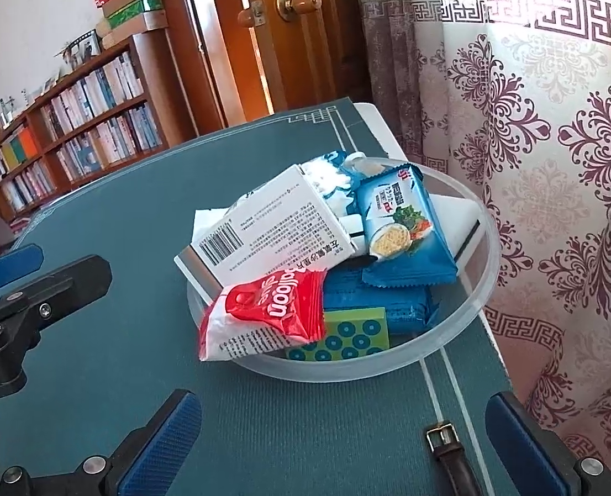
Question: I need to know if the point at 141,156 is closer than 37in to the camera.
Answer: no

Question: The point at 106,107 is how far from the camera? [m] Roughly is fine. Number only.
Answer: 1.27

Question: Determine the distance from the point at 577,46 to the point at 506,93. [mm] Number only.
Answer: 87

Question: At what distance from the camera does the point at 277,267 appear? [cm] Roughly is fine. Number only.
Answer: 20

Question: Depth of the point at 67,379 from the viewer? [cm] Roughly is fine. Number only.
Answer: 24

